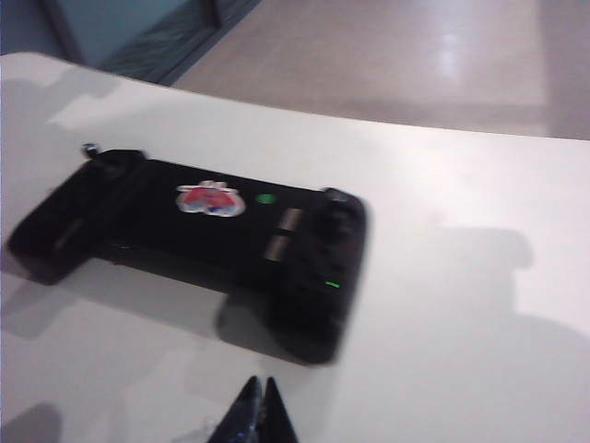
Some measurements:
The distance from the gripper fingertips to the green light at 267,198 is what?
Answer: 8 inches
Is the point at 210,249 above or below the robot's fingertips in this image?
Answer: above
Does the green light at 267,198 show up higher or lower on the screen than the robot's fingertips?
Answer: higher
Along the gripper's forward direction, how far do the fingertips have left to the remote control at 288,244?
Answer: 6 inches
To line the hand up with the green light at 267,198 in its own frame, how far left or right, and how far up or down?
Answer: left by 1 inch, down by 2 inches
